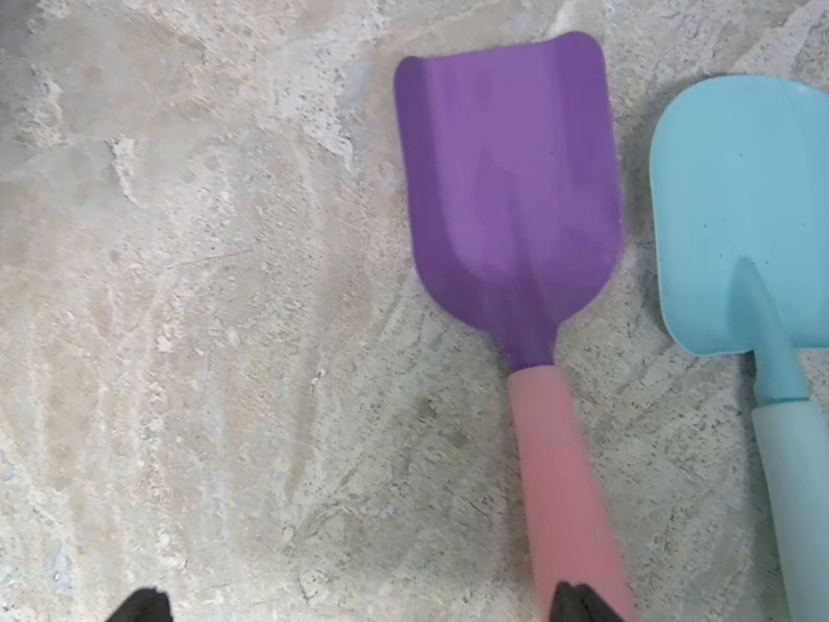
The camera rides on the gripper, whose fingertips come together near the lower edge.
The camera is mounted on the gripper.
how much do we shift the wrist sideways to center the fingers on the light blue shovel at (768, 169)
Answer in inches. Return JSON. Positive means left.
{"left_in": -5.4}

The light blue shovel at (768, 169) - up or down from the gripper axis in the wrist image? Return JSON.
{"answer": "up"}

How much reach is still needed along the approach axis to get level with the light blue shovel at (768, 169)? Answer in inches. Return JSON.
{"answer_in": 4.6}

